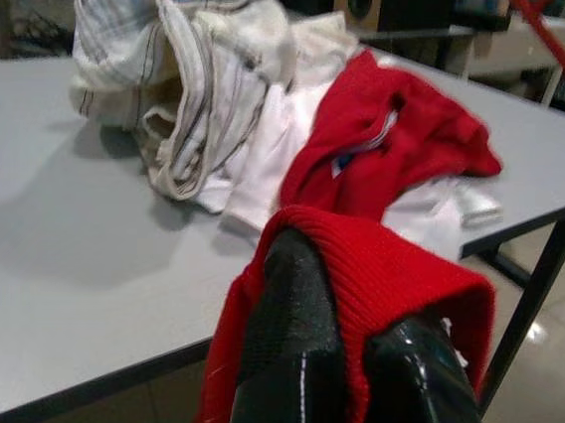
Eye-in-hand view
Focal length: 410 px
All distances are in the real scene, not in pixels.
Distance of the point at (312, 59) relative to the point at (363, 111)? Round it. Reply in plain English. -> That's roughly 16 cm.
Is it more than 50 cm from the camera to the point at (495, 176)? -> no
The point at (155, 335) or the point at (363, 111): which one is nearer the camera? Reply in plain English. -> The nearer one is the point at (155, 335).
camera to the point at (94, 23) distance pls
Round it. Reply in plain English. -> Approximately 30 cm.
